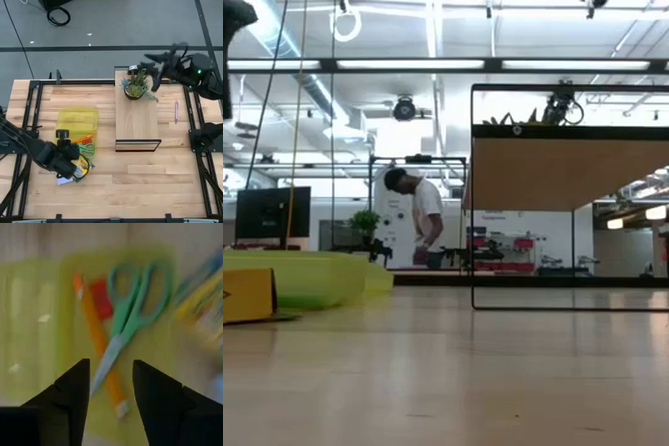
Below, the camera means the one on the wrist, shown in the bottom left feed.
L/R offset to the tiny red block @ (100, 297) from the tips? Answer in cm.
left: 0.6

Determine whether the gripper is lined up with the orange pencil @ (98, 343) to a tolerance of 3 cm.
No

By how much should the gripper move forward to bring its tips level with the tiny red block @ (100, 297)? Answer in cm. Just the number.
15.9

Give me the fingertip distance to the yellow translucent case @ (23, 329). Answer in cm. Just the number.
24.6

How far up or down in the gripper frame must the TCP shift to be aligned with the tiny red block @ (100, 297)? Answer in cm.
up: 1.6

